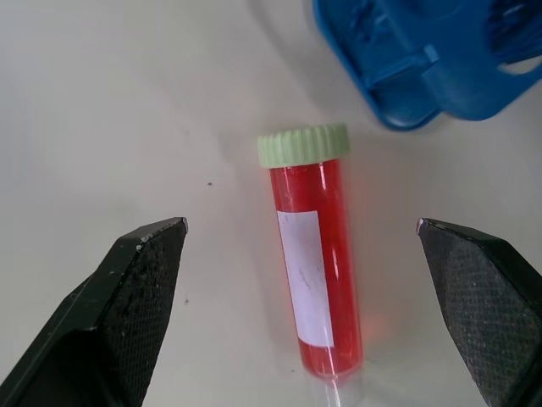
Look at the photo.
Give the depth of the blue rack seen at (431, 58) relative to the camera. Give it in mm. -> ~96 millimetres.
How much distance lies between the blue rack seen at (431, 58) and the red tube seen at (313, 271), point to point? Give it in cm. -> ~9.1 centimetres.
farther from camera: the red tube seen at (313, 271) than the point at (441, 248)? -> Yes.
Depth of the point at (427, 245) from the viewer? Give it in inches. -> ~3.8 inches.
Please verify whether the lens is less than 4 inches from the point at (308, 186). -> No.
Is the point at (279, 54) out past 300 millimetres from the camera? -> No.
